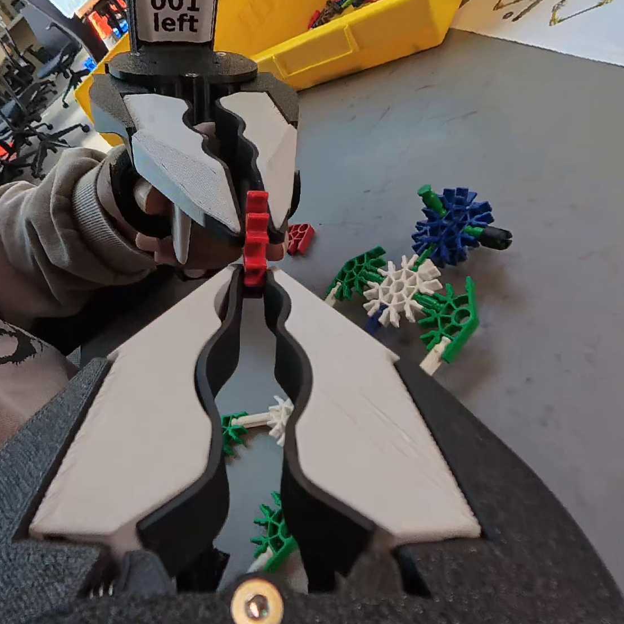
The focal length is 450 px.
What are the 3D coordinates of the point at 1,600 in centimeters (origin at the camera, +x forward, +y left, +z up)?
(5.1, 3.9, -3.6)

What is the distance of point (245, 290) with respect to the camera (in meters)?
0.136

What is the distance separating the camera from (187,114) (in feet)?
0.593

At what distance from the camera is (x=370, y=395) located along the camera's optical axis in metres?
0.089

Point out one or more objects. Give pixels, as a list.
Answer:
- yellow bin (360, 1)

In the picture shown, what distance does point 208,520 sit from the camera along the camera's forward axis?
0.070 meters

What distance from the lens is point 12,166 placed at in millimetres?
3996

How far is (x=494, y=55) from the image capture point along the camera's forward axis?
329 millimetres

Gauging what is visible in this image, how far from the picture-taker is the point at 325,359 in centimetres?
9.8

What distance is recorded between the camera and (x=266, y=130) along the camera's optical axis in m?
0.177

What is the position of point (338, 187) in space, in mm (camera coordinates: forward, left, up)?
(328, -14, 88)
